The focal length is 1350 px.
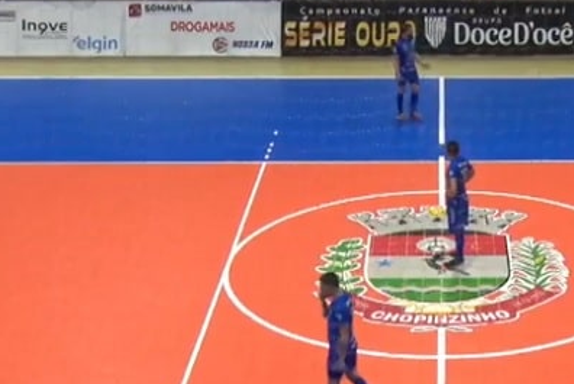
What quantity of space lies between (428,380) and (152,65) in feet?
69.6

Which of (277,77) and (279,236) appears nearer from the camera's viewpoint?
(279,236)

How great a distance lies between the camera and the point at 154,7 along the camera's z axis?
35.6m

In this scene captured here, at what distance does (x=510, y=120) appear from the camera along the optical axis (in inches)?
1076

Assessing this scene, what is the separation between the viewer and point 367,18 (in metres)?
35.4

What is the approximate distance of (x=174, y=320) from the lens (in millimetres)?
16483

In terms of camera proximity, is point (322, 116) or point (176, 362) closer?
point (176, 362)

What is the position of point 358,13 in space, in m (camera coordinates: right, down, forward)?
(1.88, -4.68, 35.46)

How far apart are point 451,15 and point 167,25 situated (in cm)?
744

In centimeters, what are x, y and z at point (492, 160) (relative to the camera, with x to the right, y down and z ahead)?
(363, -57, 2387)

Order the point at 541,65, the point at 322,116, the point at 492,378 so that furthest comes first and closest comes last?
the point at 541,65, the point at 322,116, the point at 492,378

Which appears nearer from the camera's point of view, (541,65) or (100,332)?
(100,332)

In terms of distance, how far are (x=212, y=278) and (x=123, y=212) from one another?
365 cm

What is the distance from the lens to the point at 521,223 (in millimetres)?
19728

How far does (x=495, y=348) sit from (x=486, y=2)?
69.1ft

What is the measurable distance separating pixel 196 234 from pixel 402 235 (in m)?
3.02

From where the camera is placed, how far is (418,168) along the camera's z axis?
23.3 meters

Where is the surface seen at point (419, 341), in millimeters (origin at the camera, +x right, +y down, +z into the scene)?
(1536, 1729, 15631)

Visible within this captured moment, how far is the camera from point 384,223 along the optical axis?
780 inches

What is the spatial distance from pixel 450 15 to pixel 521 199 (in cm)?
1490

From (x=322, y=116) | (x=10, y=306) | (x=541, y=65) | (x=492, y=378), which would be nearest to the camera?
(x=492, y=378)

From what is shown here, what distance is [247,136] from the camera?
1035 inches

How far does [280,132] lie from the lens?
1048 inches
